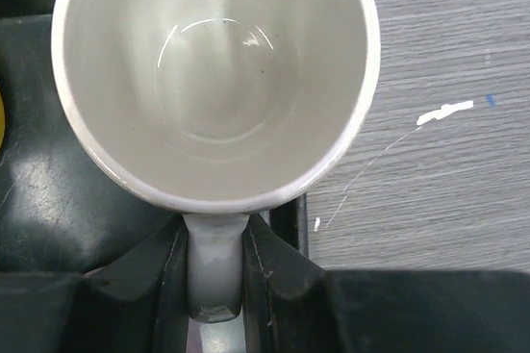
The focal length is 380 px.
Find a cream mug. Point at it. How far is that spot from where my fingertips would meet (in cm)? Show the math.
Where the fingertips would meet: pixel (216, 213), depth ≈ 14.9 cm
Cream mug: pixel (214, 55), depth ≈ 15.2 cm
Forward = object depth − fingertip depth = 15.2 − 14.9 = 0.3 cm
Right of the fingertips ≈ -0.1 cm
Down from the fingertips ≈ -6.3 cm
Distance = √(forward² + right² + down²) = √(0.3² + (-0.1)² + (-6.3)²) = 6.3 cm
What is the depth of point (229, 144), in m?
0.150
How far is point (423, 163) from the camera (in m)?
0.207
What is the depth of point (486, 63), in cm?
19.6
